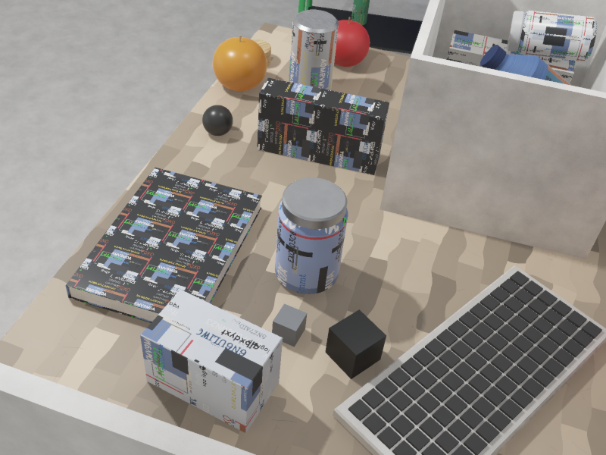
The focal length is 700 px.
- Quick one: depth of the book at column 166, row 246 (cm)? Roughly is fine. Just the number.
= 79
- From the book at column 166, row 246, how far is the box at column 212, row 359 (cm)? Roughly is fine. Just the number.
= 21
- From the camera's point of view, which is nearer: the can at column 313, row 48 or the box at column 212, row 359?
= box
- Estimate the true distance between the surface at column 359, row 65 and the can at column 313, row 48. (Unit: cm) Roughly is fine. Just the number.
= 17
